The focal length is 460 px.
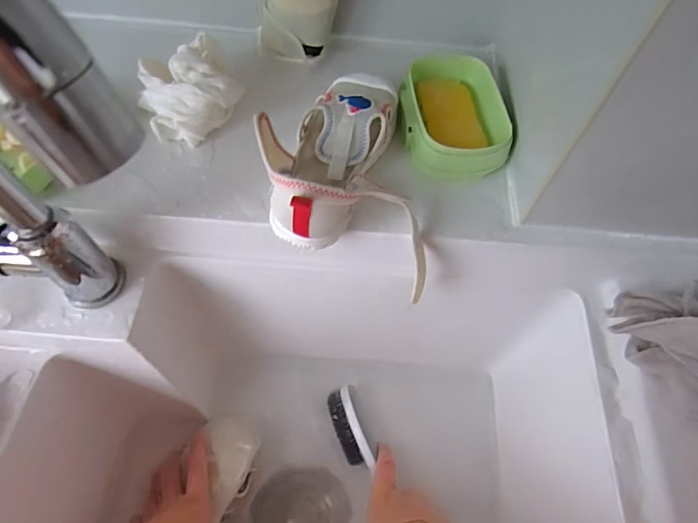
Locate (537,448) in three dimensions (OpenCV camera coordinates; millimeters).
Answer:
(178, 176, 430)

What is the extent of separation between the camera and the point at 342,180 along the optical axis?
36.2 cm

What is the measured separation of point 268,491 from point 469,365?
10.01 inches

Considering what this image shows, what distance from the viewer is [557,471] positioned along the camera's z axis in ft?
1.319

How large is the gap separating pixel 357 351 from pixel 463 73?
1.052 ft

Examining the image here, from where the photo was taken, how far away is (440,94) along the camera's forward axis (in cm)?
40.8

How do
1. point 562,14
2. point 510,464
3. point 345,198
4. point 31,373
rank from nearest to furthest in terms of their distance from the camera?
point 345,198 < point 31,373 < point 562,14 < point 510,464

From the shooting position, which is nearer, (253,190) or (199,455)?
(253,190)

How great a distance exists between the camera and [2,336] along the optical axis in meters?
0.362

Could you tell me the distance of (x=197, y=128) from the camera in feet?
1.274

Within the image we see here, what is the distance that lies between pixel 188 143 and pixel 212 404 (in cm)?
28.8

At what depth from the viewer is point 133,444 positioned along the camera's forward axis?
0.491 meters

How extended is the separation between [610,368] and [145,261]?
0.392 metres

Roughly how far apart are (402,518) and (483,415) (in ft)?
0.448

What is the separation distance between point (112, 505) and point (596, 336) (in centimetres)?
48.9

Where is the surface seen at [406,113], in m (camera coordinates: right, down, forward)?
(0.050, -0.129, 0.396)

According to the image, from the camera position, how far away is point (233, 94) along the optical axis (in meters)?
0.384

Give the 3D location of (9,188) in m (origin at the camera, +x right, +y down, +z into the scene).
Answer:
(-0.198, -0.043, 0.267)

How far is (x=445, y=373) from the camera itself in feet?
1.668

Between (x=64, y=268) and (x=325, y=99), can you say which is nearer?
(x=64, y=268)

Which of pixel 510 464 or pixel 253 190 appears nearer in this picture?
pixel 253 190

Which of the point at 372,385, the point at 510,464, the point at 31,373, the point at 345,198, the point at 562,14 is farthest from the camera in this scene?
the point at 372,385

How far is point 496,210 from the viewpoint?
37.9cm
